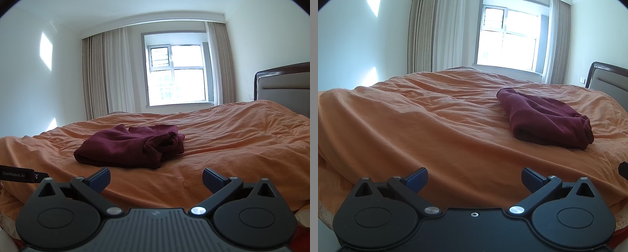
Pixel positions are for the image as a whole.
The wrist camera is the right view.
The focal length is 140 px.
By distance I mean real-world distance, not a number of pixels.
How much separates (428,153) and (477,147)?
66 millimetres

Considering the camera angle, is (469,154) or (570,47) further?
(570,47)

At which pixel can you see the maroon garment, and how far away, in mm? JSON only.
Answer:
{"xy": [544, 120], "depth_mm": 236}

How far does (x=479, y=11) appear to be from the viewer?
82.07 inches

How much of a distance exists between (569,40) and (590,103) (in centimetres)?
258.0

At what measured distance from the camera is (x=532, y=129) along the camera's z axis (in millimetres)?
228

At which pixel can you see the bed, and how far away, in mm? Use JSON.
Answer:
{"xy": [414, 126], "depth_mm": 224}

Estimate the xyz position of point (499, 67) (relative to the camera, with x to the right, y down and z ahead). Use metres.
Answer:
(0.482, -1.335, 2.665)

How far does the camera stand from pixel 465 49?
8.192ft

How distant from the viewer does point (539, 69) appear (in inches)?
116.07

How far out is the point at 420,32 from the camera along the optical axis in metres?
2.207

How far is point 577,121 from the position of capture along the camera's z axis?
24.9 cm

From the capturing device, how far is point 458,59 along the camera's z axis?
2.515 m

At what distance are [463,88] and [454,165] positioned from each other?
49.7 centimetres

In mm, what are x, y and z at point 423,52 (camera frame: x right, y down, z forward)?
(-1023, -1618, 2426)

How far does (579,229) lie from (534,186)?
2.70 inches

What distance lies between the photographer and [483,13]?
2.537 meters

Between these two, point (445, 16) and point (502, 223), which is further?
point (445, 16)

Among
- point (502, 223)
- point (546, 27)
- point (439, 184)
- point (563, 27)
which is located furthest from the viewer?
point (546, 27)
